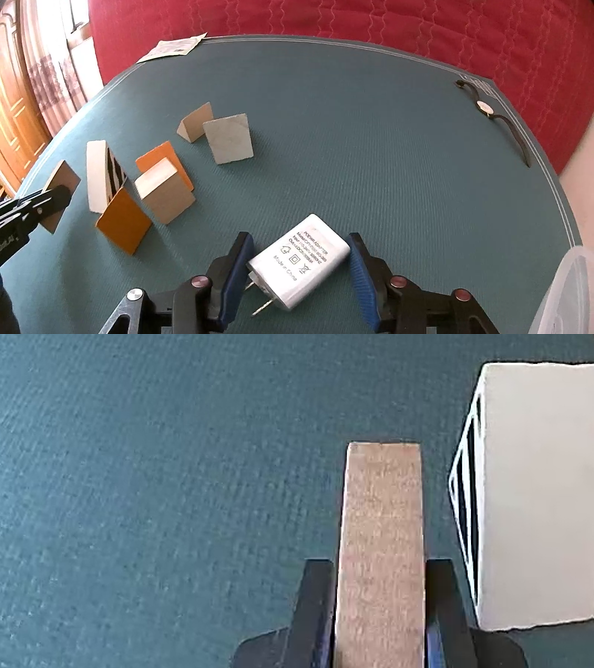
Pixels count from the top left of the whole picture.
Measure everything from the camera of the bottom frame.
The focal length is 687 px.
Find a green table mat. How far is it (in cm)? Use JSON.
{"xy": [105, 345], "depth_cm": 19.1}
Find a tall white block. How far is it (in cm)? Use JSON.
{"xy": [538, 499], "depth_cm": 14.5}
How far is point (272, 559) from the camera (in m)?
0.153
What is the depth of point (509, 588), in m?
0.146
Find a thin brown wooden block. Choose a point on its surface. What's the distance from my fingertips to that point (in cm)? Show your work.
Where the fingertips would meet: pixel (385, 580), depth ≈ 13.1 cm
Thin brown wooden block: pixel (380, 511), depth ≈ 11.5 cm
Forward = object depth - fingertip depth = 11.5 - 13.1 = -1.6 cm
Right of the fingertips ≈ -0.1 cm
Down from the fingertips ≈ -1.6 cm
Distance = √(forward² + right² + down²) = √((-1.6)² + (-0.1)² + (-1.6)²) = 2.3 cm
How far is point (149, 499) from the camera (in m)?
0.159
